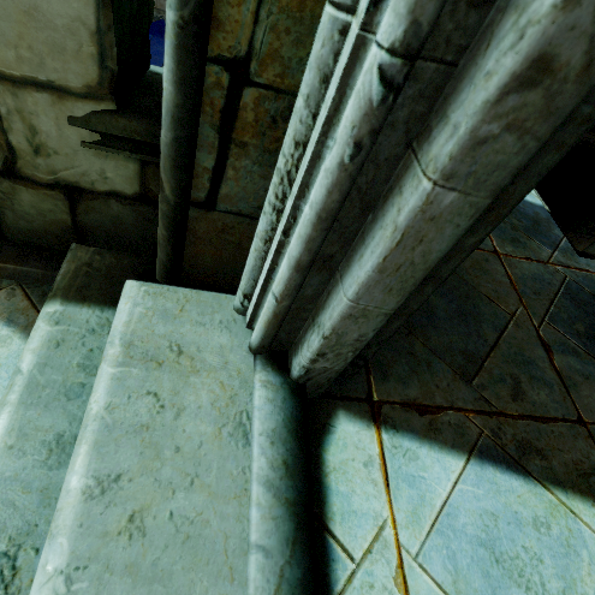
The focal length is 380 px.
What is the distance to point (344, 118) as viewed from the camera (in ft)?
2.15

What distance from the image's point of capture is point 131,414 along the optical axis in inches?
41.1

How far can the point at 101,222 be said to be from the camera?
159cm

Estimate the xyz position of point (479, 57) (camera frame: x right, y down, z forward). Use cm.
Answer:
(26, -34, 55)

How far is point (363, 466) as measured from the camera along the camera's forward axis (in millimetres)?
1265

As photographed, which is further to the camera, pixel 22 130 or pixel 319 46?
pixel 22 130

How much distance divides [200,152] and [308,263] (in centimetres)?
51

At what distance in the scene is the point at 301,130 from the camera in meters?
0.80

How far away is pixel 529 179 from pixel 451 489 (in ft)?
3.35

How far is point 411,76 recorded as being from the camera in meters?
0.60

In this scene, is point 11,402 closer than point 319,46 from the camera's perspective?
No

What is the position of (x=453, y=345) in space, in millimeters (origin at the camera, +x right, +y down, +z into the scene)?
(662, 201, 1702)

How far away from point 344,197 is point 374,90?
0.21m

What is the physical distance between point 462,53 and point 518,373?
1499mm

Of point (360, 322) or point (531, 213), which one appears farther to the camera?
point (531, 213)

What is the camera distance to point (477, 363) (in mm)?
1682

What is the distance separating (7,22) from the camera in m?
0.99

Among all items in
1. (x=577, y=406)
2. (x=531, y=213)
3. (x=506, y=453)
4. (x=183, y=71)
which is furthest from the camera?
(x=531, y=213)

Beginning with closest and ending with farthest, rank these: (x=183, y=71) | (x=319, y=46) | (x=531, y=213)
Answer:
(x=319, y=46), (x=183, y=71), (x=531, y=213)

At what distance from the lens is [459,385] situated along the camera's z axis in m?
1.58

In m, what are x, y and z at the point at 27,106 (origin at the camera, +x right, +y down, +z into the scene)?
(-0.89, -0.63, 1.18)

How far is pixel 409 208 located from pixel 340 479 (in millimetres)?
892

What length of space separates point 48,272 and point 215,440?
116cm
